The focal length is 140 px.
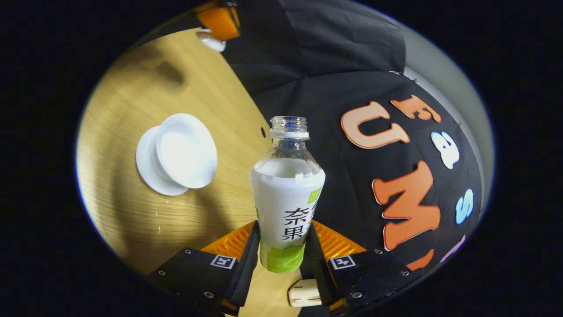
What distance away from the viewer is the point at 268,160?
0.094 meters

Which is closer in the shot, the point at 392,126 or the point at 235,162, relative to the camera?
the point at 235,162

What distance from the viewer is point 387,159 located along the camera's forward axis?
447 mm

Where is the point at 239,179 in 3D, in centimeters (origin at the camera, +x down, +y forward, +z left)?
(4.5, 31.7, 10.1)

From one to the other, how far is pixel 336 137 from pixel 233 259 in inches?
23.93

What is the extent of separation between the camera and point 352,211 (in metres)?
0.428

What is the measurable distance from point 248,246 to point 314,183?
2.92 inches

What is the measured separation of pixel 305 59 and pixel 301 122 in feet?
2.955

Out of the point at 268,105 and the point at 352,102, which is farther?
the point at 268,105

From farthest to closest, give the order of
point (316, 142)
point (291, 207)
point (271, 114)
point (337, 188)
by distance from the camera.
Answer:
point (271, 114) > point (316, 142) > point (337, 188) > point (291, 207)

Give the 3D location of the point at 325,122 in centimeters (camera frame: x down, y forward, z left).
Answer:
(-21.2, 61.9, -20.2)

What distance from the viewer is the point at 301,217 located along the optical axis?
93mm

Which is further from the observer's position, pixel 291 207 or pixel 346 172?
pixel 346 172

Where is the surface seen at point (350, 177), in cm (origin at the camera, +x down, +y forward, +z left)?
(6.4, 48.4, -25.4)

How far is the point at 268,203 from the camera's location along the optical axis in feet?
0.292

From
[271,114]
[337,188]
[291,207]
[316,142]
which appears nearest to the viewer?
[291,207]

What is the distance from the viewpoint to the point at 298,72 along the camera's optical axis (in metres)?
0.689

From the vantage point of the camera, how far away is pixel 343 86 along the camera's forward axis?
62.2cm

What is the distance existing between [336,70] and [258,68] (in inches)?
20.10

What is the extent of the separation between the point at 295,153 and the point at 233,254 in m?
0.094

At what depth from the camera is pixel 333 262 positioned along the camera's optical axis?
0.061m

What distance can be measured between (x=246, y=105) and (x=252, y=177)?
0.509 meters

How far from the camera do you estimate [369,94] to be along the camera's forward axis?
1.973 ft
